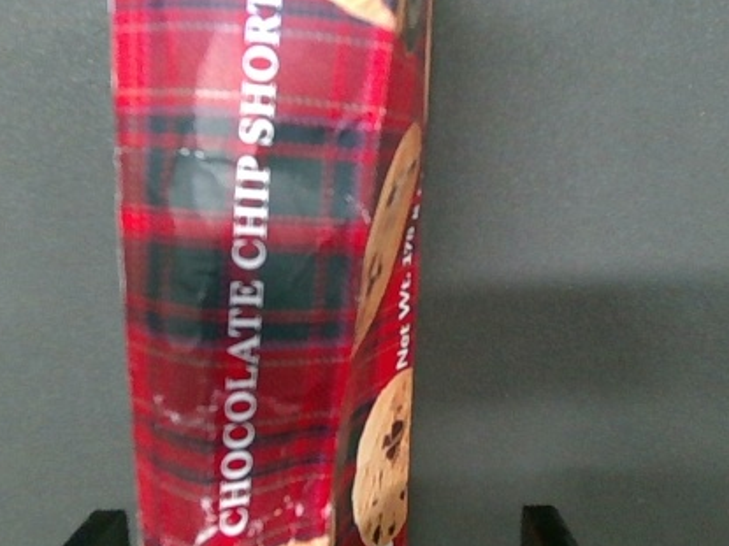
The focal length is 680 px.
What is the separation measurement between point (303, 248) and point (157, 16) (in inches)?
1.22

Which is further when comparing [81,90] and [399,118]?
[81,90]

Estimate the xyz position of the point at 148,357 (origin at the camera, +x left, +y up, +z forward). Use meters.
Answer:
(0.027, -0.011, 0.085)

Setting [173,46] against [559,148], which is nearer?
[173,46]

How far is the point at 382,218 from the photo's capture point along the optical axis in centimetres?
9.4

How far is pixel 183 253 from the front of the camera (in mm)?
81

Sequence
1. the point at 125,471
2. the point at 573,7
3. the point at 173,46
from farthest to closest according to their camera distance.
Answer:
the point at 125,471 → the point at 573,7 → the point at 173,46

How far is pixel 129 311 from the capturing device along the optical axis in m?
0.09

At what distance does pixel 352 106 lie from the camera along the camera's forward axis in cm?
8.2

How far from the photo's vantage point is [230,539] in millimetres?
90

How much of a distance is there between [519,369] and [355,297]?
0.10m

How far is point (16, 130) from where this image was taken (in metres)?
0.18

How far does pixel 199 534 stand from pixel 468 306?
0.344ft

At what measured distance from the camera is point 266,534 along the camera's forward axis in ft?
0.30

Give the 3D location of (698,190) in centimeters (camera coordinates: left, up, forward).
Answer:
(-8.4, 2.1, 17.1)

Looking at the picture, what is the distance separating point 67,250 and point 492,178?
11.3 centimetres

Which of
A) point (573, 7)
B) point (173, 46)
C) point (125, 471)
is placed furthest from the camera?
point (125, 471)

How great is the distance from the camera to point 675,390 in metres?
0.18

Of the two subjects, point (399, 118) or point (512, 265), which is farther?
point (512, 265)

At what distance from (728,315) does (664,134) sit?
50mm

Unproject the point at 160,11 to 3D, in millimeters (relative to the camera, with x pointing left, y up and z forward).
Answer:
(23, 30, 78)

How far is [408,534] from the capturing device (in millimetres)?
189
